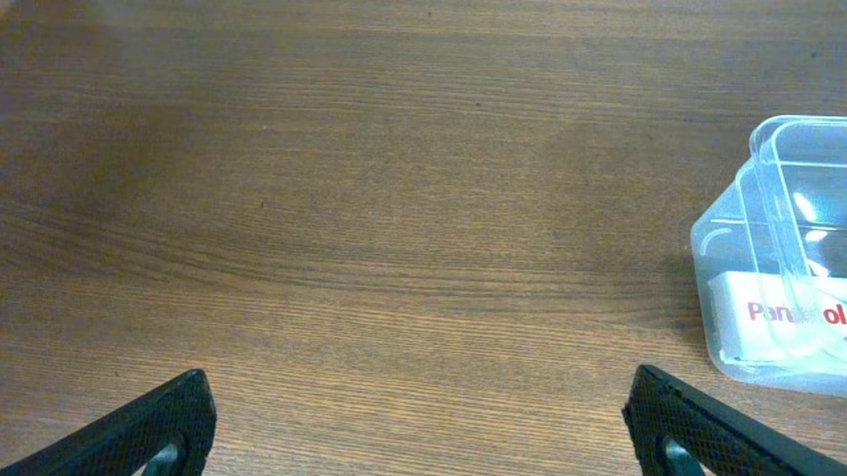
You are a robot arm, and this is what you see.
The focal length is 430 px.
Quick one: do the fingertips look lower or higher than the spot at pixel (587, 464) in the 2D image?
higher
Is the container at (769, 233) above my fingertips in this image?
yes
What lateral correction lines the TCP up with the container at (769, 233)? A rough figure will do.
right: 0.17m
